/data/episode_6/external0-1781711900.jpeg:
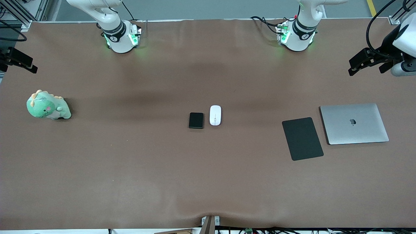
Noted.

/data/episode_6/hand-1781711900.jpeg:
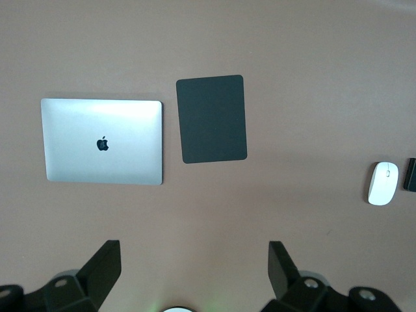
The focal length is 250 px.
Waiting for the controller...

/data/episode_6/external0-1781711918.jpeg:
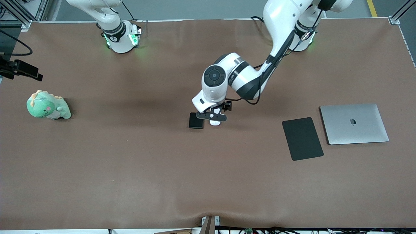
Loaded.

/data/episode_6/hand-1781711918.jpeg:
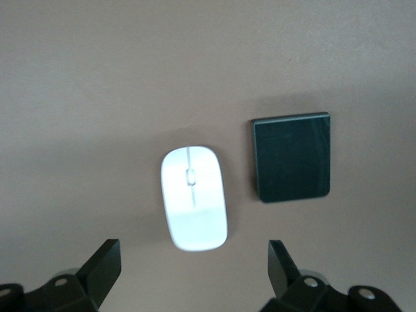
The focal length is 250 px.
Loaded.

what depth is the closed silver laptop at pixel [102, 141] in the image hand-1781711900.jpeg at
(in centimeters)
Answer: About 63.4 cm.
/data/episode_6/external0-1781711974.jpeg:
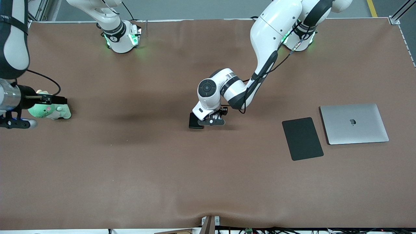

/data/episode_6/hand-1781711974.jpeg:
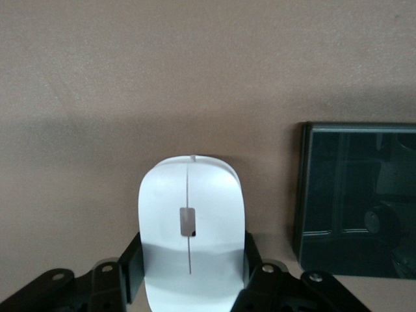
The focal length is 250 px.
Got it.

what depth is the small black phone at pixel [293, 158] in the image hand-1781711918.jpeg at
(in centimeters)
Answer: About 24.1 cm.
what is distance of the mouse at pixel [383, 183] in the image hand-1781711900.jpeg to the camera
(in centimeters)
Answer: About 62.3 cm.
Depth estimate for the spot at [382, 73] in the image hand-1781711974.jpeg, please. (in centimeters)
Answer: About 12.5 cm.
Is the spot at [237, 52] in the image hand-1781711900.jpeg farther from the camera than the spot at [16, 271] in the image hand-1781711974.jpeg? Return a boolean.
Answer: True
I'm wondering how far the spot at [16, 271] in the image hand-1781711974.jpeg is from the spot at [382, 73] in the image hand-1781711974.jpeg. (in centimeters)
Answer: About 25.5 cm.
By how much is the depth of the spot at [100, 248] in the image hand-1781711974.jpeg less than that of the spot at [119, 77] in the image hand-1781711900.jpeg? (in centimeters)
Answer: 45.4 cm.
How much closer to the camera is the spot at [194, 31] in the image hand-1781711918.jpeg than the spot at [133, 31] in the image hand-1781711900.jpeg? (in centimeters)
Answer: 37.2 cm.
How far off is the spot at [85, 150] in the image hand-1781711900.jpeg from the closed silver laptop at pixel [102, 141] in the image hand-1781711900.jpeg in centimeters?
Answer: About 5.0 cm.
